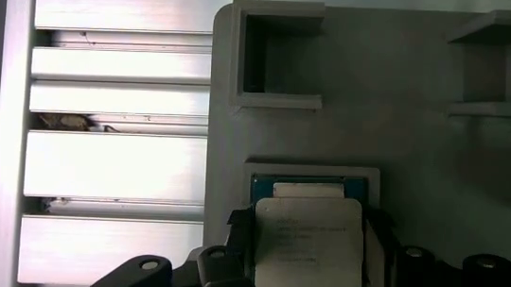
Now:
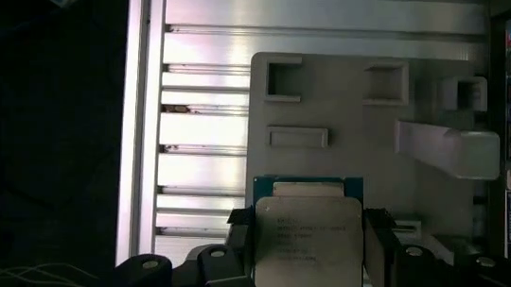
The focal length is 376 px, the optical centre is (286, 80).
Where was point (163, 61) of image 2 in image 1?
[35, 25]
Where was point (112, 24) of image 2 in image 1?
hidden
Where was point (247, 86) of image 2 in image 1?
[207, 75]
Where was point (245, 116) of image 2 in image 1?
[201, 137]
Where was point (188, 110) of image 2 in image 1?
[91, 125]
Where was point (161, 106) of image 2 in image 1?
[31, 115]
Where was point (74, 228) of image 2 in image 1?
hidden
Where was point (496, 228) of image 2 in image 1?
out of view
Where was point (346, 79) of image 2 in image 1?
[413, 62]
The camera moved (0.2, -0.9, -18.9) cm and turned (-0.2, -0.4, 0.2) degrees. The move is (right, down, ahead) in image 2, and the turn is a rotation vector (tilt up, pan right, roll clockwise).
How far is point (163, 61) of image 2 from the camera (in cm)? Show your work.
In image 1: (35, 25)
Lens distortion: small
Without the rotation = (35, 25) rotated by (0.2, 0.4, -0.2) degrees = (38, 25)
Disparity in x = 38 − 163 = -125 px
Pixels from centre = 38 − 286 = -248 px
Depth = (focal length × move right − pixels from centre × move ahead) ÷ disparity = (376 × 0.2 − (-248) × (-18.9)) ÷ (-125) = (75.2 − 4687.2) ÷ (-125) = -4612 ÷ (-125) = 36.9 cm
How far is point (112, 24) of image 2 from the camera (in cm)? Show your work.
In image 1: hidden, so can't triangulate
Depth by eye ≈ 118.9 cm
